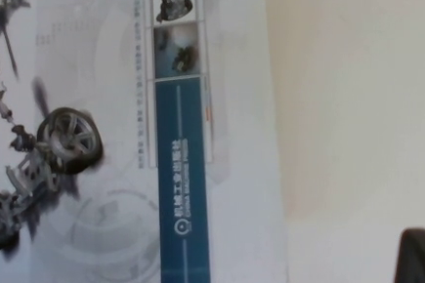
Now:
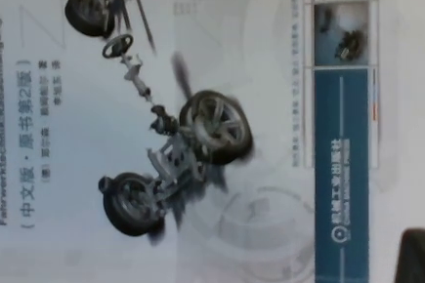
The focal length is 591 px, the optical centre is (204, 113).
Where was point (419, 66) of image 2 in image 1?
[242, 71]
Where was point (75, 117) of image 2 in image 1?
out of view
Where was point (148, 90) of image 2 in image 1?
[9, 112]
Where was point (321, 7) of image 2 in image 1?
[159, 29]
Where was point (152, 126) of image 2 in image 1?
[12, 144]
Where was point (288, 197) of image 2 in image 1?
[135, 197]
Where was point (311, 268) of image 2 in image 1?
[157, 264]
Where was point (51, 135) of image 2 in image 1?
out of view
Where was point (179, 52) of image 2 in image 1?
[39, 76]
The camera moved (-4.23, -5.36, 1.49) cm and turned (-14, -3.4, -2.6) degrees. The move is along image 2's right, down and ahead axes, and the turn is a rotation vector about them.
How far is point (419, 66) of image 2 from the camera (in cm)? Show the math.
In image 1: (242, 71)
Lens distortion: small
Without the rotation = (242, 71) rotated by (14, 3.4, 2.6) degrees = (286, -78)
Parallax in y = -78 − 66 = -144 px
Pixels from centre = -78 − 113 = -191 px
Depth = (focal length × move down − pixels from centre × move ahead) ÷ parallax = (591 × (-5.36) − (-191) × 1.49) ÷ (-144) = (-3167.76 − (-284.59)) ÷ (-144) = -2883.17 ÷ (-144) = 20.0 cm
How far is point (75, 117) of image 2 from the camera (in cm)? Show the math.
In image 1: out of view, so can't triangulate
Depth by eye ≈ 23.1 cm
